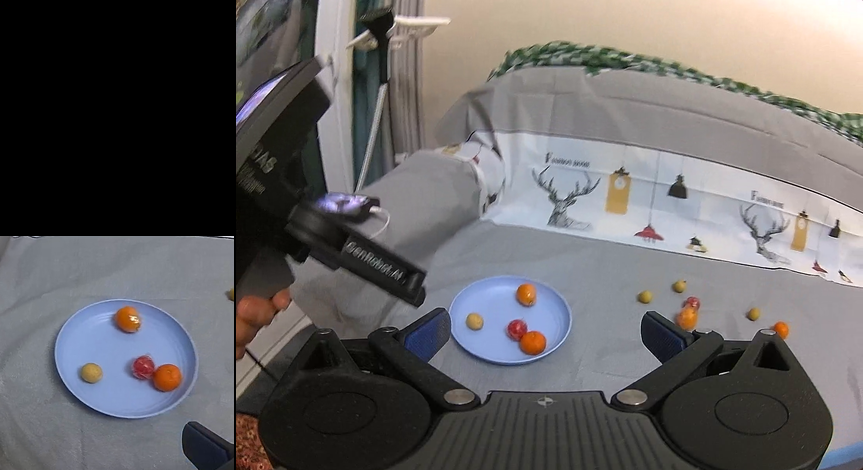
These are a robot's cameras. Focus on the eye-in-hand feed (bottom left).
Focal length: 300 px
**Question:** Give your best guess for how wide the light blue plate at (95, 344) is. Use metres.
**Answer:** 0.203 metres

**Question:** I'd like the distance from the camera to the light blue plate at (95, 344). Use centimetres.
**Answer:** 44.0 centimetres

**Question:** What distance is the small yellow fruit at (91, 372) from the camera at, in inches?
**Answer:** 15.5 inches

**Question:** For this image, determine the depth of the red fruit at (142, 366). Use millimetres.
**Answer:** 396 millimetres

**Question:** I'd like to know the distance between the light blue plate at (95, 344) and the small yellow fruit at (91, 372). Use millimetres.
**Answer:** 61 millimetres

